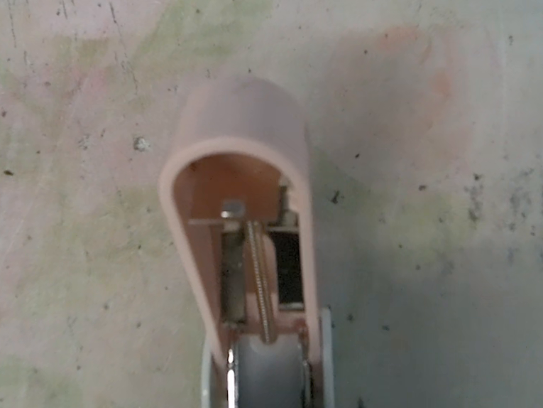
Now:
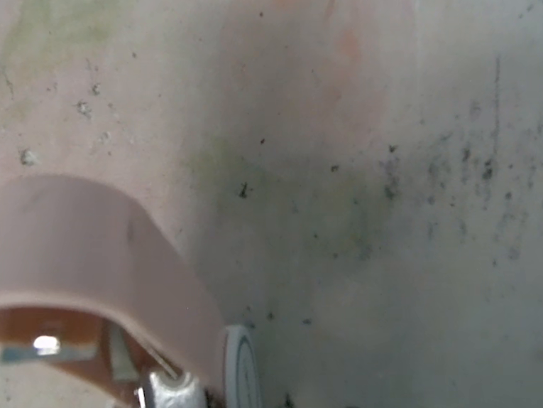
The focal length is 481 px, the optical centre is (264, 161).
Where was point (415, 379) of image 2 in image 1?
[492, 400]
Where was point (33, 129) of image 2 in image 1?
[148, 121]
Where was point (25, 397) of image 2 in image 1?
[95, 368]
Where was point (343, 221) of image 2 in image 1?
[428, 236]
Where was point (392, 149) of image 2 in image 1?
[477, 177]
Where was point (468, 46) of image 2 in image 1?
out of view
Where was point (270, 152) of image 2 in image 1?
[363, 166]
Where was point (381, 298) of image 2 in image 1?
[461, 314]
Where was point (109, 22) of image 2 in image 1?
[231, 42]
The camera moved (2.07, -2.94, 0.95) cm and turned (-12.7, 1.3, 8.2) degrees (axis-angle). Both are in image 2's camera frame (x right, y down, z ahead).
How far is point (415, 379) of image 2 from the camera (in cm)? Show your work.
In image 1: (492, 400)
Lens distortion: small, but non-square pixels can throw off triangulation
Estimated depth ~ 11.3 cm
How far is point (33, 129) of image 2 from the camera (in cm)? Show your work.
In image 1: (148, 121)
Lens distortion: small
Without the rotation = (148, 121) rotated by (12.7, -1.3, -8.2) degrees = (119, 29)
Disparity in y = 29 - 129 = -100 px
Pixels from centre = 29 - 161 = -132 px
Depth = (focal length * move down - pixels from centre * move ahead) / disparity = (481 * (-2.94) - (-132) * 0.95) / (-100) = (-1414.14 - (-125.4)) / (-100) = -1288.74 / (-100) = 12.9 cm
